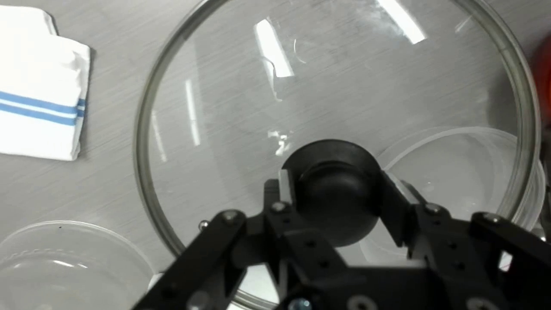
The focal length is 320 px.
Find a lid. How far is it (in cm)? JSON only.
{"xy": [284, 73], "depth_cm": 40.3}
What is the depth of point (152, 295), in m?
0.082
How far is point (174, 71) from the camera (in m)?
0.391
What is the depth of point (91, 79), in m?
0.386
